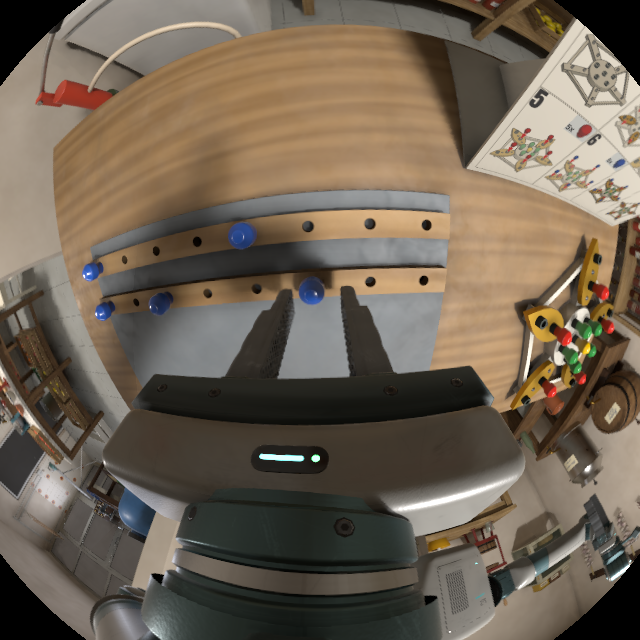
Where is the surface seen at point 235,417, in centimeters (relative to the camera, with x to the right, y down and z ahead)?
(-2.5, 2.9, 6.4)

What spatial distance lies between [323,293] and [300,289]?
0.071ft

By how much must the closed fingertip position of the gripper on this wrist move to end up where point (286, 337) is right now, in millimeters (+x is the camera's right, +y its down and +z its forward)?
(-21, 30, -42)

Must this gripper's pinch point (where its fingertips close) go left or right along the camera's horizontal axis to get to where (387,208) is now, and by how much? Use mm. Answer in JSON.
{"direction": "right", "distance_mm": 72}

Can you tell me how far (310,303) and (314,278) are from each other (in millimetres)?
24

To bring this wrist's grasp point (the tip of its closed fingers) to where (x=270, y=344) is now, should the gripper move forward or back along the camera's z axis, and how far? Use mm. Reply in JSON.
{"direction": "back", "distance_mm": 84}

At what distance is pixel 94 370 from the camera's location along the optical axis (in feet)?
5.00

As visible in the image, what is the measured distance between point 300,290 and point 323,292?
0.02 m

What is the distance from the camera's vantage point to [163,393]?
72 millimetres

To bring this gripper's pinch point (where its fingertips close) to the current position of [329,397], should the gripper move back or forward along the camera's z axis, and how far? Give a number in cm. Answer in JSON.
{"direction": "back", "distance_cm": 13.7}

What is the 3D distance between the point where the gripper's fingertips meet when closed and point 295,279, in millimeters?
48

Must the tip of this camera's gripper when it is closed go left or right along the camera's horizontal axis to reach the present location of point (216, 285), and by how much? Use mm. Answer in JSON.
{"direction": "left", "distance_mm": 112}

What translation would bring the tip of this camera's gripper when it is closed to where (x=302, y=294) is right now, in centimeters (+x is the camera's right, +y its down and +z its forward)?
(-1.4, -0.6, 1.0)

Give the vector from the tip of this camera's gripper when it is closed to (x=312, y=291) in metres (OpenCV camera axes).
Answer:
(-0.004, -0.008, 0.006)

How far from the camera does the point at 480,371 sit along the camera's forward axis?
12.85 inches

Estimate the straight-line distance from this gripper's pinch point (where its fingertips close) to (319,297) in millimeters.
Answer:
11

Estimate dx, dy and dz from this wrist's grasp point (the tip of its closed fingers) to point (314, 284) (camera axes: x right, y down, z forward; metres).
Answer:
(-0.003, -0.015, 0.007)

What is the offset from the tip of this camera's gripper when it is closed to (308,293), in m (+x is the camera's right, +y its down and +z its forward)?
(-0.008, -0.007, 0.007)

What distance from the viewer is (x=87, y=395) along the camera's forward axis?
1729 mm

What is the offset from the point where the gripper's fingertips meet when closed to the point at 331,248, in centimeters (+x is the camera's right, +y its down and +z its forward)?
(1.4, -5.7, 3.3)
